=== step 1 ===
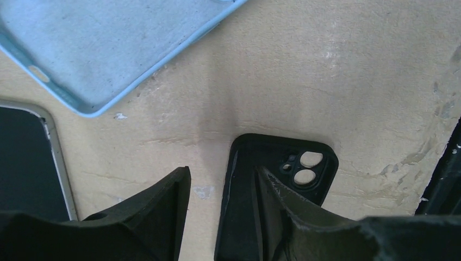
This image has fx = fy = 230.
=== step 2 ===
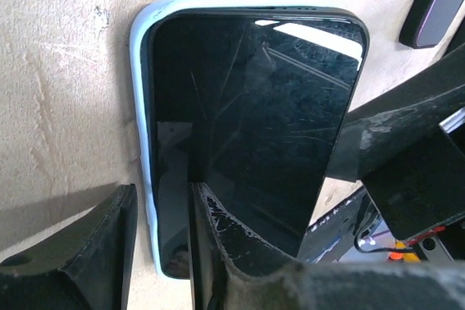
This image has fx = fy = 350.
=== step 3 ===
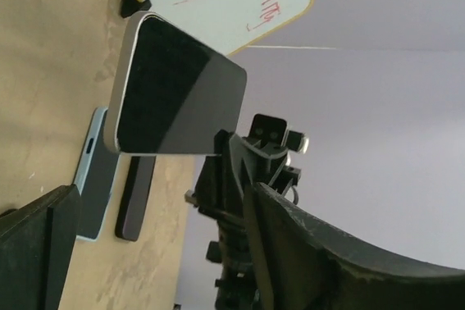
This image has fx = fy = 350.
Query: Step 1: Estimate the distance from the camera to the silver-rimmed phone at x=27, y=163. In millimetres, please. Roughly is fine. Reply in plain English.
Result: I'd say 166 millimeters.
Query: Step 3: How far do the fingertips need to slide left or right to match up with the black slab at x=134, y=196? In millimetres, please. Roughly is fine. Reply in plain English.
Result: It comes to 61 millimeters left.
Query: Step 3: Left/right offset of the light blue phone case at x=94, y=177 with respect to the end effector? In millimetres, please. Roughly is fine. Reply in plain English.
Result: Probably 90 millimeters left.
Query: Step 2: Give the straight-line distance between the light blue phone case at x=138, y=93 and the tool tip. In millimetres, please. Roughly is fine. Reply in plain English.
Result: Roughly 44 millimeters.
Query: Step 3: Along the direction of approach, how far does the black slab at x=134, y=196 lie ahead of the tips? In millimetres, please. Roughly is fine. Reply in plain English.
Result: 199 millimeters or so.
